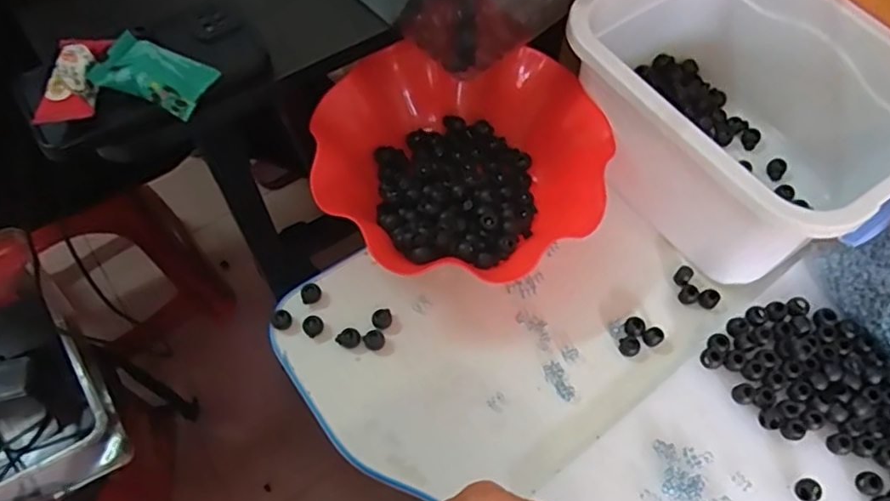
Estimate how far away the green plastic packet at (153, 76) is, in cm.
40.3
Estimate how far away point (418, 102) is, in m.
0.450
